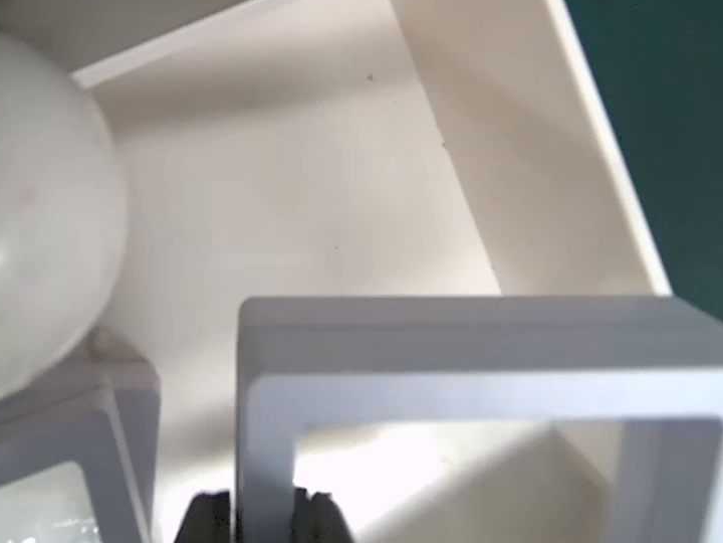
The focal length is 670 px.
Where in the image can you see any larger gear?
Not in this picture
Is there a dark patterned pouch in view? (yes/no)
No
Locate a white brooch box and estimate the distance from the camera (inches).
[510, 342], 3.7 inches
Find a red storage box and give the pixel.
Not in the image
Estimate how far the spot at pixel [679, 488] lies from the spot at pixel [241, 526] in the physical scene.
Approximately 2.5 inches
